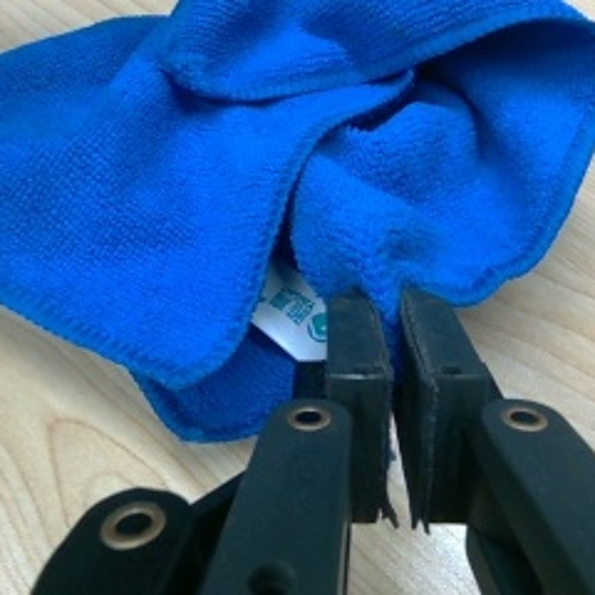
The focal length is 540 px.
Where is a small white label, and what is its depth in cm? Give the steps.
Position in the image: (291, 308)
Opposite edges: (274, 338), (313, 290)
Size in pixels = sqrt((313 - 274)**2 + (338 - 290)**2) = 62 px
Actual size ~ 1.4 cm
Depth = focal length * actual size / size in pixels = 540 * 1.4 / 62 = 12.2 cm
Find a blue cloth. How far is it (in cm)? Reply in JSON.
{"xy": [97, 167], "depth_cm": 13.0}
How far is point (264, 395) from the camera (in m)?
0.110
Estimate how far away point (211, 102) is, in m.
0.167
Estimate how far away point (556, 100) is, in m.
0.135
